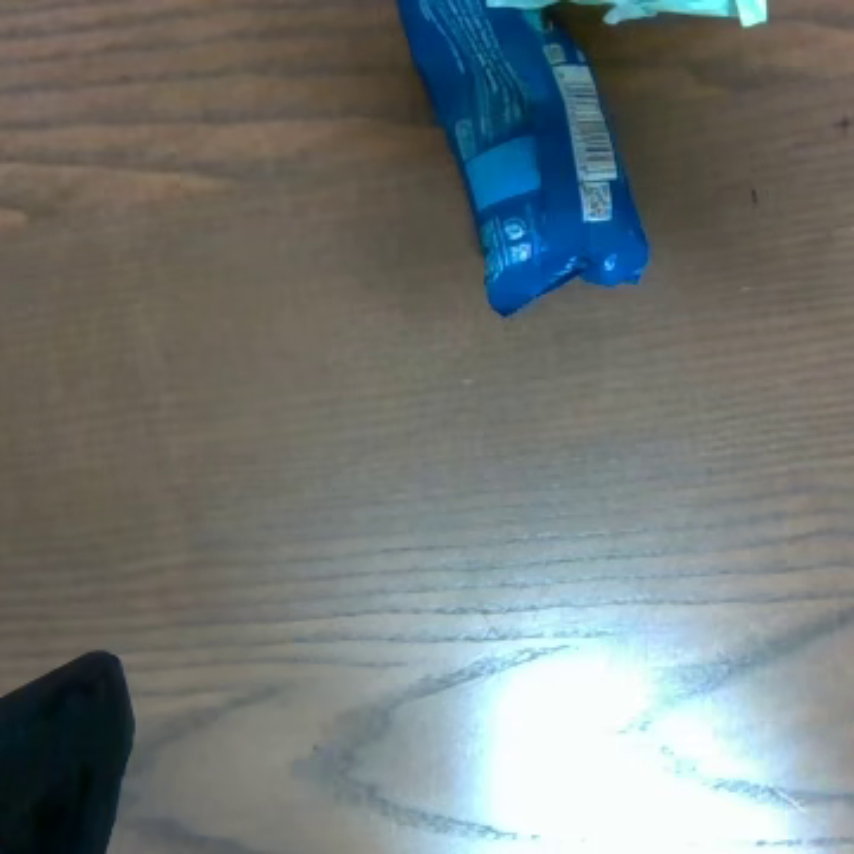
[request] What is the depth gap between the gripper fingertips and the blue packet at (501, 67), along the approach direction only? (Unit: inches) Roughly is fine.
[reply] 7 in
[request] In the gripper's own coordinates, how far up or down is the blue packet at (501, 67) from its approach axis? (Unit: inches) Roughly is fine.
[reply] Up: 3 in
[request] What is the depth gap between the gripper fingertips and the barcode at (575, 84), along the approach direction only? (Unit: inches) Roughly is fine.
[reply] 7 in
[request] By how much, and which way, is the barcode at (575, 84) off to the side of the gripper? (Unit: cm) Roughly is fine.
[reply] Right: 3 cm
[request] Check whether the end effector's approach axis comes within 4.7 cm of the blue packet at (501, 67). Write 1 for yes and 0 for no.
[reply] 0
